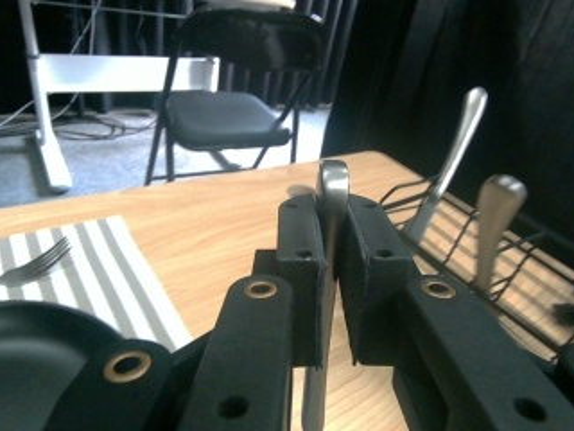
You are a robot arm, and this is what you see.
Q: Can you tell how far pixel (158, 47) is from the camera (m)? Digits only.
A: 1.86
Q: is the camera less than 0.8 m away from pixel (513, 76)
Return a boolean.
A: False
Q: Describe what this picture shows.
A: A black gripper holds a metal utensil upright over a wooden table, with a wire rack of utensils on the right, a fork on a striped cloth and a dark plate on the left, and a black folding chair behind.
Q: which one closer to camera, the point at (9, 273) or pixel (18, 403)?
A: pixel (18, 403)
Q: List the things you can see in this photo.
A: gripper, metal utensils, fork, striped cloth, dark plate, wire rack, table, folding chair
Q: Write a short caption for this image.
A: Gripper holding a metal utensil above a wooden table
